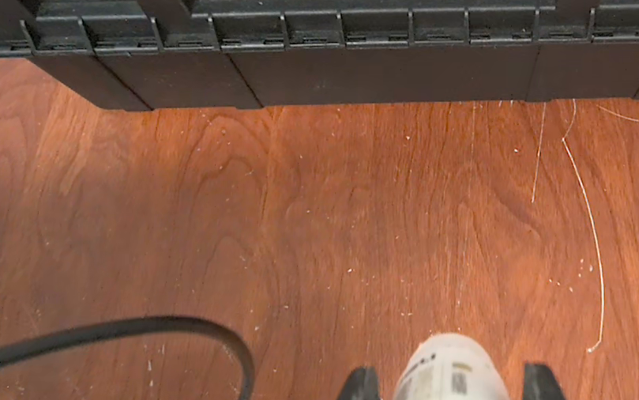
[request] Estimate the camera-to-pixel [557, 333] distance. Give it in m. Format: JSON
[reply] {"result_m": 0.278}
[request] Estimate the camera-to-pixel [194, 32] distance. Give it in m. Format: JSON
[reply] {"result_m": 0.257}
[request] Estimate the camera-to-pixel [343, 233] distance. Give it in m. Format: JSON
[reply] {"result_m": 0.322}
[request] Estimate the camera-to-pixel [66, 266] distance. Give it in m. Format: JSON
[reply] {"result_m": 0.356}
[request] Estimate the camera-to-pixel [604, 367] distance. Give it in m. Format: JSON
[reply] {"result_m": 0.269}
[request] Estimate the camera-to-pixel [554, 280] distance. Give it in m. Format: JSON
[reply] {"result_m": 0.285}
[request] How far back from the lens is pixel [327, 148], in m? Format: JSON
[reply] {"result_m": 0.340}
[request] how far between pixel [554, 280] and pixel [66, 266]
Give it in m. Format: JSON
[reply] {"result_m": 0.274}
